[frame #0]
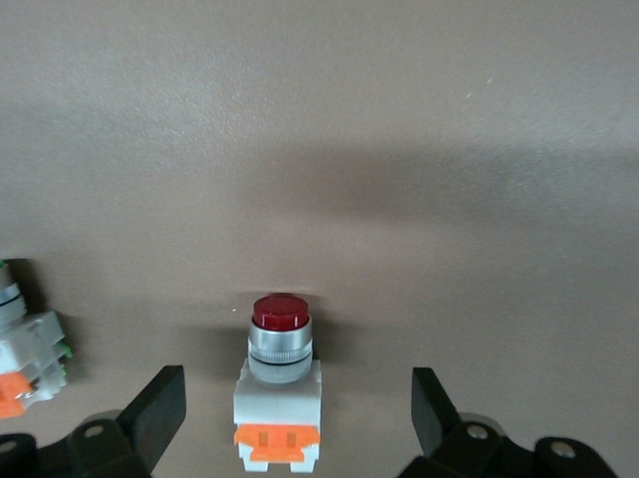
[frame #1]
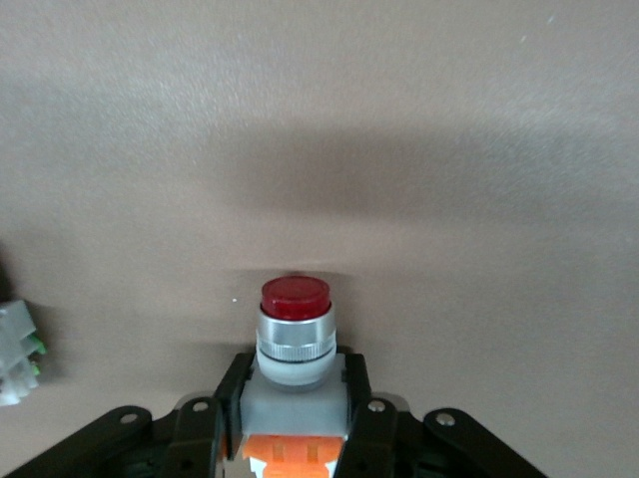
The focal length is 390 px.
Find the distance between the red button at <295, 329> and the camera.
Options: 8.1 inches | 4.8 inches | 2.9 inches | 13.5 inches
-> 4.8 inches
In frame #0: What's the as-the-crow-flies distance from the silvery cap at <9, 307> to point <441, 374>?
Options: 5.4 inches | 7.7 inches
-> 7.7 inches
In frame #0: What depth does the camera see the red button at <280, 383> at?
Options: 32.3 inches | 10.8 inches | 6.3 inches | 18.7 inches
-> 6.3 inches
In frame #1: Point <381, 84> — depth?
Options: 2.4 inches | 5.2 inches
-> 5.2 inches
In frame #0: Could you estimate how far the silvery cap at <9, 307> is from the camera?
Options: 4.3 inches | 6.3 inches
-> 6.3 inches
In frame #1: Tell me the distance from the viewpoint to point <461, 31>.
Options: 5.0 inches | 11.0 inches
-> 5.0 inches
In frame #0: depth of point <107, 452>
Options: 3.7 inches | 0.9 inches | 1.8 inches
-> 3.7 inches
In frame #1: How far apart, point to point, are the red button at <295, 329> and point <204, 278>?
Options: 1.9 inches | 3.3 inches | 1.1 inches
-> 1.9 inches
